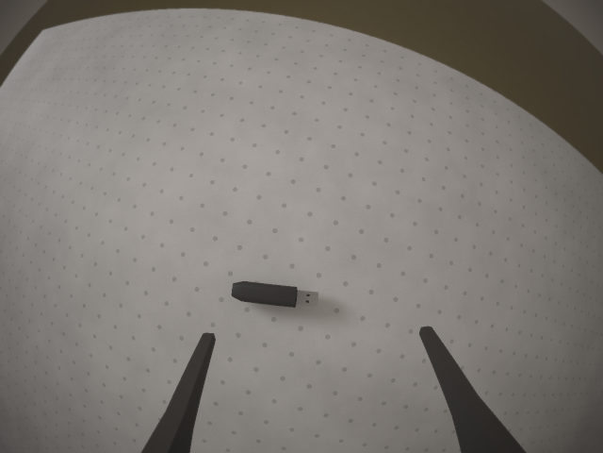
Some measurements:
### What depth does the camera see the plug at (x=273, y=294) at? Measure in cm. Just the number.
14.4

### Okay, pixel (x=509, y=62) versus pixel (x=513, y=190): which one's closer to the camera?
pixel (x=513, y=190)

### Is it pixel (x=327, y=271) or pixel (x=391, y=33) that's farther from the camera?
pixel (x=391, y=33)

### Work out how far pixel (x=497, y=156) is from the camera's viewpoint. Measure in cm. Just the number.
18.2

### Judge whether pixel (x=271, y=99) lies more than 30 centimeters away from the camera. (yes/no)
No.

